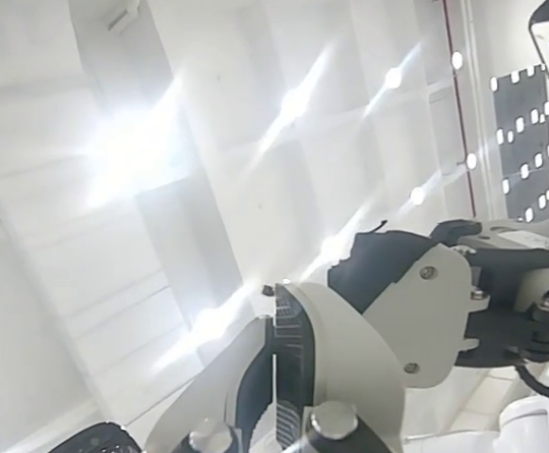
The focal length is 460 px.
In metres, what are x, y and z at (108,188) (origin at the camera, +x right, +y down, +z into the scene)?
(-1.077, -0.209, 3.010)

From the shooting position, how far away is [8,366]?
8.625 feet

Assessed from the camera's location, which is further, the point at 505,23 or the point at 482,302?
the point at 505,23

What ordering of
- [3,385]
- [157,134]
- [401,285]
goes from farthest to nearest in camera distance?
[157,134] > [3,385] > [401,285]

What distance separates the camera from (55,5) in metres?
2.875

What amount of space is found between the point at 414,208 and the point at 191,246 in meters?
3.104

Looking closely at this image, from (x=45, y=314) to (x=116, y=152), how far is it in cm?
113.9

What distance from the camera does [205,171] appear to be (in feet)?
11.746

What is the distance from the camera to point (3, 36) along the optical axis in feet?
8.825

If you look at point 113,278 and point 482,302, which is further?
point 113,278

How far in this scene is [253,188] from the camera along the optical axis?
3.986 meters

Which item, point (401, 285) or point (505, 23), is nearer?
point (401, 285)

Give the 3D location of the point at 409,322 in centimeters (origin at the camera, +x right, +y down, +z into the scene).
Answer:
(5.1, 3.8, 16.9)

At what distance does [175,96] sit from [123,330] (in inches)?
67.65

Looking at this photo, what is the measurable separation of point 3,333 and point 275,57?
306.9 centimetres

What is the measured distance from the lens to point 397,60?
554.2cm

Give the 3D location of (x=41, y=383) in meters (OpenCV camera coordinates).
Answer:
(-1.501, 1.017, 2.742)

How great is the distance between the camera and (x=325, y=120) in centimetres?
467.0

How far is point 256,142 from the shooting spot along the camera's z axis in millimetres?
4050

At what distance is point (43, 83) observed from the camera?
2.818 metres

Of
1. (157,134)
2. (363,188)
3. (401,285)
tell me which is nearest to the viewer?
(401,285)

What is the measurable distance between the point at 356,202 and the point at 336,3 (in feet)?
6.211

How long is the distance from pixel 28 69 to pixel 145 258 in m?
1.278
